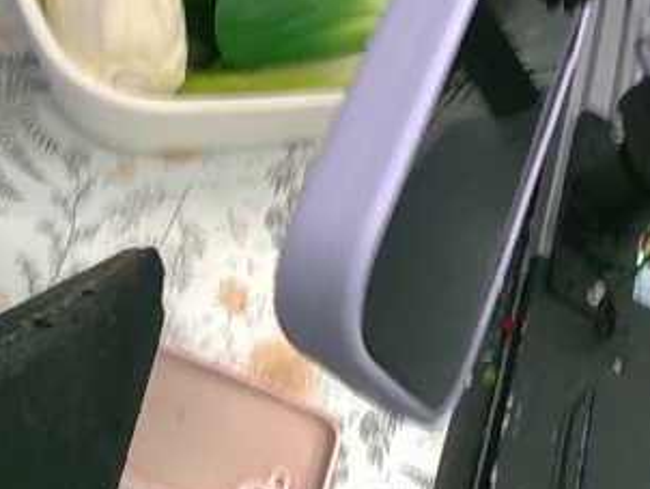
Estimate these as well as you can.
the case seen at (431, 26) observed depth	10.7 centimeters.
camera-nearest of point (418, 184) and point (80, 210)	Point (418, 184).
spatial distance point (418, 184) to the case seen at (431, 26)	2.1 centimeters.
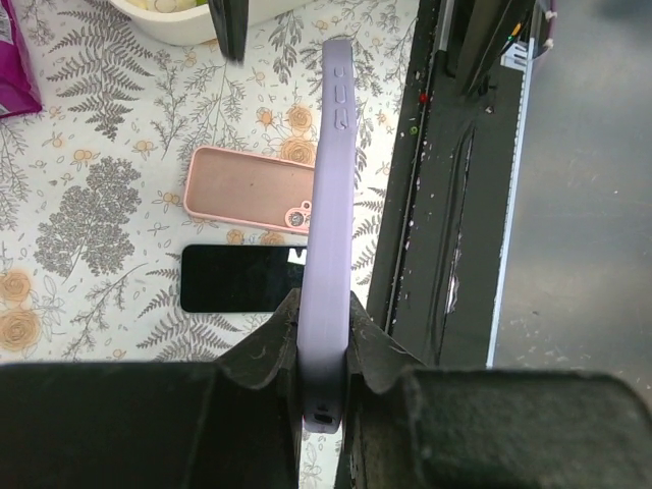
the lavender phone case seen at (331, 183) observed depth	11.6 centimeters.
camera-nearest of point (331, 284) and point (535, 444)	Point (535, 444).
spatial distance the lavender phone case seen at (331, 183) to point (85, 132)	39.2 centimeters.
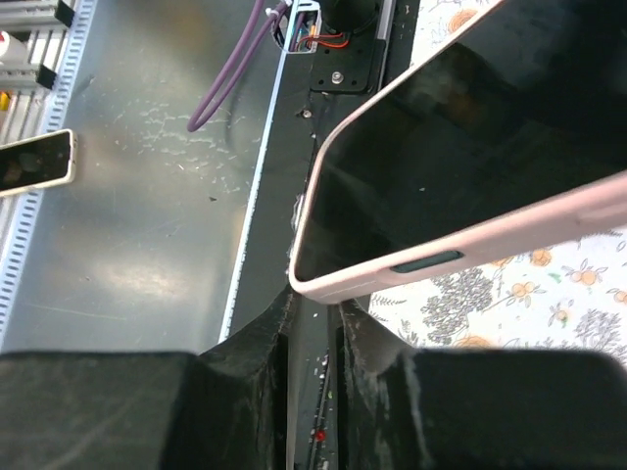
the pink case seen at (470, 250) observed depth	8.7 centimeters.
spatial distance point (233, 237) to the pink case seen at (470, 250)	39.5 centimeters.
